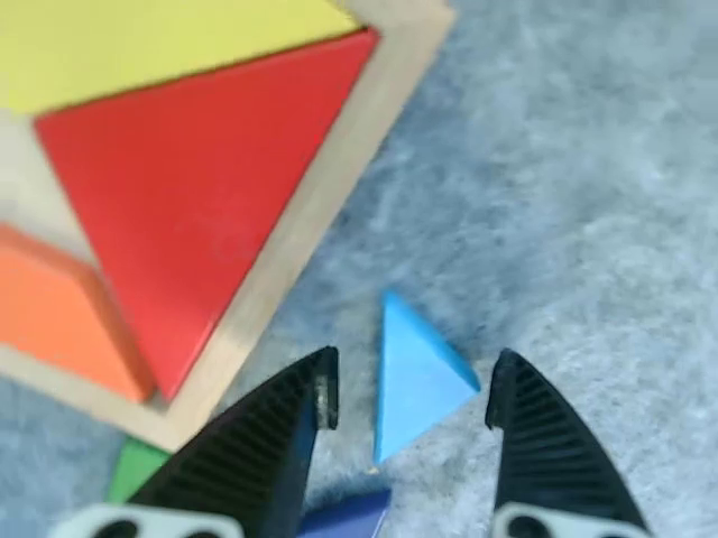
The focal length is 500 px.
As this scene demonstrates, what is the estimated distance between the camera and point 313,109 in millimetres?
95

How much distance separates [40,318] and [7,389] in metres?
0.035

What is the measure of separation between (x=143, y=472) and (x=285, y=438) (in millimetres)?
61

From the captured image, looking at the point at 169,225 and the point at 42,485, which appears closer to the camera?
the point at 169,225

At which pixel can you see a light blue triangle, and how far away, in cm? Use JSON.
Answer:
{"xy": [414, 376], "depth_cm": 12.2}

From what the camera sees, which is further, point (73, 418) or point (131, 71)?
point (73, 418)

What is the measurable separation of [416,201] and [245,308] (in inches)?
1.76

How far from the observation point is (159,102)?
95 millimetres

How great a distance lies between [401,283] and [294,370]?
31 mm

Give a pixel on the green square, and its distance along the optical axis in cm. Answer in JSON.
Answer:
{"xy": [136, 470], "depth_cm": 13.0}

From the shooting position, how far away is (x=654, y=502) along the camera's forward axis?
5.64 inches

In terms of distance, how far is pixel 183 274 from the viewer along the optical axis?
0.354ft

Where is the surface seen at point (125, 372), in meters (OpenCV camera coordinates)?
(-0.057, 0.024, 0.118)

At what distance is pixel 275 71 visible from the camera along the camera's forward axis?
0.304ft

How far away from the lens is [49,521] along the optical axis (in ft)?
0.491

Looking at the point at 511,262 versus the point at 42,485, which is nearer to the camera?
the point at 511,262

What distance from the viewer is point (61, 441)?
0.453 ft

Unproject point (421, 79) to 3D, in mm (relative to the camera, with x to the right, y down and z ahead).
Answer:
(10, -38, 101)

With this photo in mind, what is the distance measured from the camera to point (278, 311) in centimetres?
12.2
